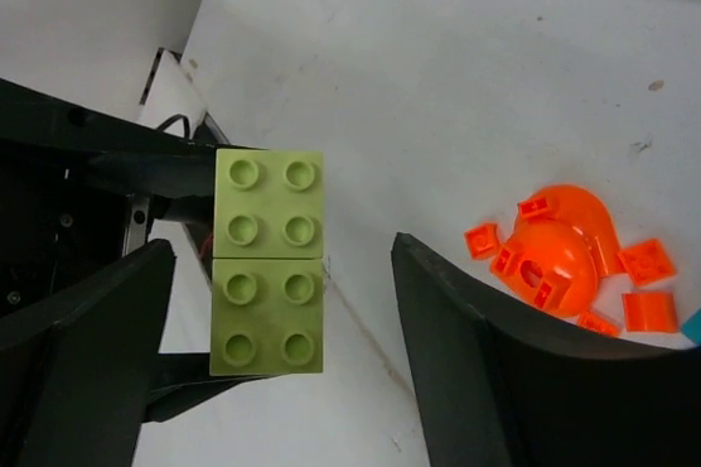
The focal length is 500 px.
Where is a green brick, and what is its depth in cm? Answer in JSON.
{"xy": [267, 301], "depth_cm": 13.8}
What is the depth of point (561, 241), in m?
0.220
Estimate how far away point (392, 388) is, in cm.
30.7
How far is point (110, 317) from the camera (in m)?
0.098
